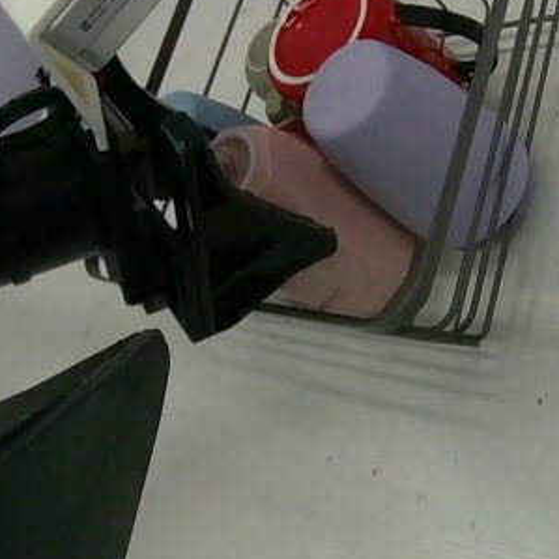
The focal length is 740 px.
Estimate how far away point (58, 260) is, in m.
0.294
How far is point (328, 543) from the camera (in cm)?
40.1
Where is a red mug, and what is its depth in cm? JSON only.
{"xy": [346, 6], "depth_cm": 39.0}
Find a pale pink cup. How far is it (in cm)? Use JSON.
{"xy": [268, 163], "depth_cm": 34.0}
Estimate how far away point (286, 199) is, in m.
0.344
